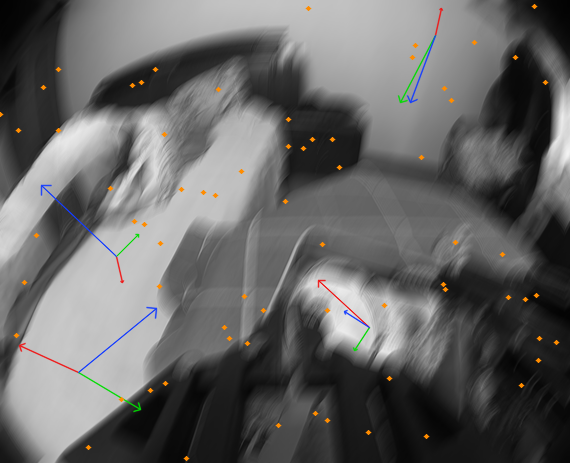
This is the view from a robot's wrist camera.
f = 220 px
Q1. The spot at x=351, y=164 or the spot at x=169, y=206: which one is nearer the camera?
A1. the spot at x=169, y=206

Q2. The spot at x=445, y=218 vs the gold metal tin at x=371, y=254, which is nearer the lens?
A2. the gold metal tin at x=371, y=254

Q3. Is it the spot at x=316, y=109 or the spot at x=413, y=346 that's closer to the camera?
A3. the spot at x=413, y=346

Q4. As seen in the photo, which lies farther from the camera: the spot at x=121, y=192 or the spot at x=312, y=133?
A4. the spot at x=312, y=133

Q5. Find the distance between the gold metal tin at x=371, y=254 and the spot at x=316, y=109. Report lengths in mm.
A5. 1405 millimeters

